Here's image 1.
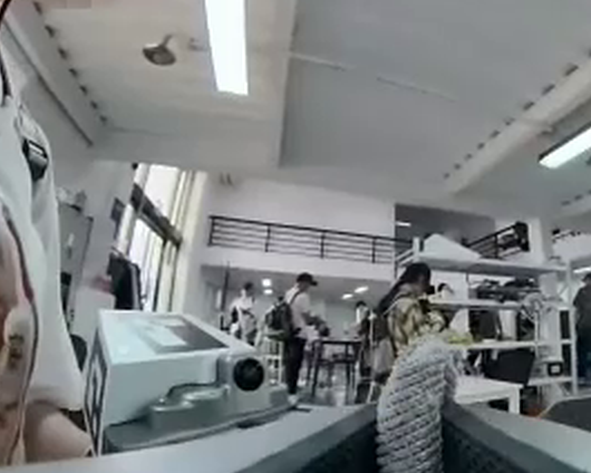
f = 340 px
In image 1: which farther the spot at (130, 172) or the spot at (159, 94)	the spot at (130, 172)
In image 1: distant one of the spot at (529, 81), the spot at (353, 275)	the spot at (353, 275)
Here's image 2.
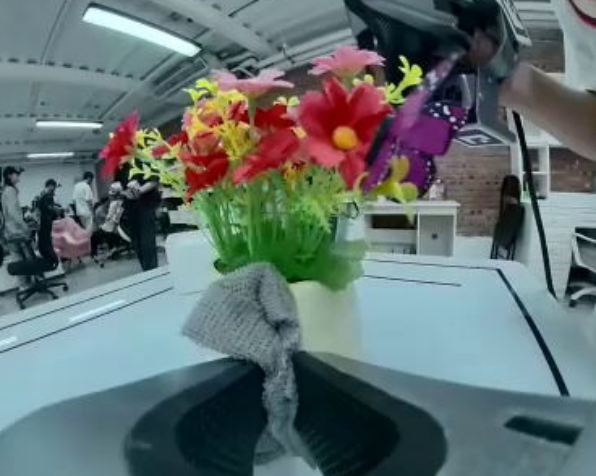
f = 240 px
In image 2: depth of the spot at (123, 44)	2.1 m
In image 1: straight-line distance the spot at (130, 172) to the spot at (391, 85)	3.7 m
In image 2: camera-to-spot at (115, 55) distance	2.2 m
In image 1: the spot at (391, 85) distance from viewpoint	2.4 m
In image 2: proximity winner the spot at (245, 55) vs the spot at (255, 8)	the spot at (255, 8)
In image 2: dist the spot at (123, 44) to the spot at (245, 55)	1.6 m
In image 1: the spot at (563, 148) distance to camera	2.0 m
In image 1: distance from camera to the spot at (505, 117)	2.3 m
